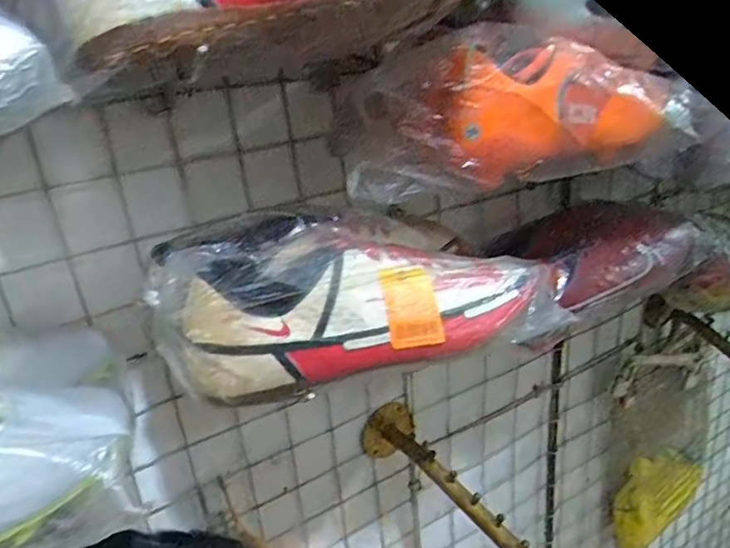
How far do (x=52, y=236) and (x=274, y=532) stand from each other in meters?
0.383

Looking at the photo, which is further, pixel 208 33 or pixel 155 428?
pixel 155 428

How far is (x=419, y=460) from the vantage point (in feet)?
2.013

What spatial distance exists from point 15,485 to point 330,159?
311mm

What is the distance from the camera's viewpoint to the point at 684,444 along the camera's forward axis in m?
1.057

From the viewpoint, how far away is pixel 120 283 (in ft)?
1.503

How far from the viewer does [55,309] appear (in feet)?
1.438

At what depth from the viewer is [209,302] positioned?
0.338m

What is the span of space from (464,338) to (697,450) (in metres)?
0.952

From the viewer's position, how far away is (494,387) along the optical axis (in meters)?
0.721

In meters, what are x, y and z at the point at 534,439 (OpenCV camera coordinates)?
(0.246, 0.240, 0.828)

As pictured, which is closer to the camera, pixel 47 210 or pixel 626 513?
pixel 47 210

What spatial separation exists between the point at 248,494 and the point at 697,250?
50.7cm

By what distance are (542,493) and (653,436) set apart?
0.246 meters

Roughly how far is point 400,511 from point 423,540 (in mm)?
87

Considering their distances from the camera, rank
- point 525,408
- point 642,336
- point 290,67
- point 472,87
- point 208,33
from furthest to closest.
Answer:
point 642,336
point 525,408
point 290,67
point 472,87
point 208,33

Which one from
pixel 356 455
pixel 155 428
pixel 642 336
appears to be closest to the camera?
pixel 155 428

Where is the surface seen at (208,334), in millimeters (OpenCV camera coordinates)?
(-92, 36, 336)

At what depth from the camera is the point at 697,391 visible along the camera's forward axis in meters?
0.965

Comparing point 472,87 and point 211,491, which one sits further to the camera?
point 211,491

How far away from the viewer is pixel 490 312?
1.342 ft

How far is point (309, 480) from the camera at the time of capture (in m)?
0.627

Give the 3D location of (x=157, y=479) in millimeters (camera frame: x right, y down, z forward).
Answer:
(-192, 190, 527)
